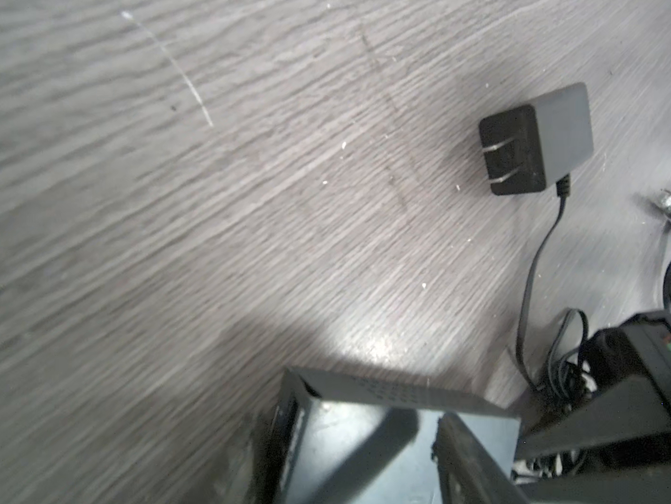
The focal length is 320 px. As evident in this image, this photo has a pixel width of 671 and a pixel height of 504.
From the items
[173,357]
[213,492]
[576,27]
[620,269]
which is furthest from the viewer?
[620,269]

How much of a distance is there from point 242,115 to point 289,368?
7.2 centimetres

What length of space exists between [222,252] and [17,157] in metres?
0.045

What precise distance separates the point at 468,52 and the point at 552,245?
114 mm

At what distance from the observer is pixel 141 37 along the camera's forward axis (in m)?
0.081

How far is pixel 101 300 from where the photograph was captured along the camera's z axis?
7.9 centimetres

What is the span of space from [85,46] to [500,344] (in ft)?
0.618

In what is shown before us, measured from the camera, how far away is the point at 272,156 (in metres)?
0.098

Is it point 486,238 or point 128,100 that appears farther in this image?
point 486,238

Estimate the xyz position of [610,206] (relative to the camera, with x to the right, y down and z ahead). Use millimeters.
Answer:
(200, -31, 221)

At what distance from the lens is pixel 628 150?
0.770 feet

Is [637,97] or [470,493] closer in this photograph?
[470,493]

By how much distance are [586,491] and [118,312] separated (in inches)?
6.74

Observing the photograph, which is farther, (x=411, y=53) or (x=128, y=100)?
(x=411, y=53)

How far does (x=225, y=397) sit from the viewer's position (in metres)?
0.094

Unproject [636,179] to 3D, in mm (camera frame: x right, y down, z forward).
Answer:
(242, -55, 244)

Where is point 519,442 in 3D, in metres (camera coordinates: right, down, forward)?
(0.080, 0.078, 0.135)

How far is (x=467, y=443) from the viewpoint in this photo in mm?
78

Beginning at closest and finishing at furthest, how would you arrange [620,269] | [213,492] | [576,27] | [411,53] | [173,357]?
[213,492] → [173,357] → [411,53] → [576,27] → [620,269]

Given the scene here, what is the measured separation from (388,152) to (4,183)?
4.11 inches

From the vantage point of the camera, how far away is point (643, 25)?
24.0 cm

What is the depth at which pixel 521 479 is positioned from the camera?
0.446ft

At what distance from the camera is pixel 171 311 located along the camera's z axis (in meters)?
0.086
